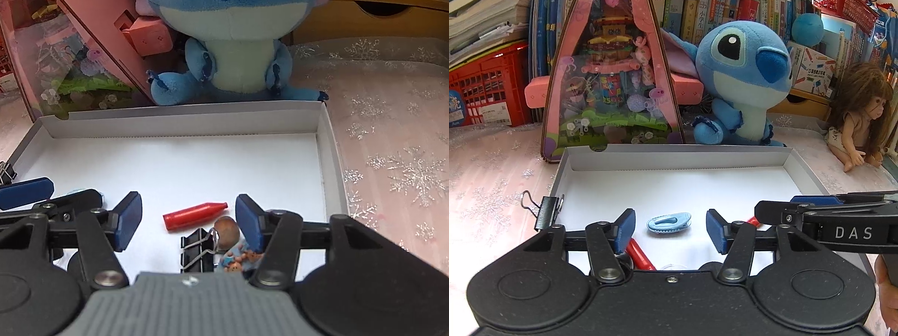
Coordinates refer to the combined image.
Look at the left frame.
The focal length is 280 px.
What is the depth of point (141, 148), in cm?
25.6
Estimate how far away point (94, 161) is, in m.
0.259
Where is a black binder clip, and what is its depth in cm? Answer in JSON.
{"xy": [197, 251], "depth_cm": 16.4}
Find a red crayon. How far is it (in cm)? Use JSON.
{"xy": [194, 215], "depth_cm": 18.6}
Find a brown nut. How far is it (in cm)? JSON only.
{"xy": [226, 231], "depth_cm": 16.4}
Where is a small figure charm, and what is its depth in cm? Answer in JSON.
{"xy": [238, 259], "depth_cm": 15.3}
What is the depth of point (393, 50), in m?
0.250
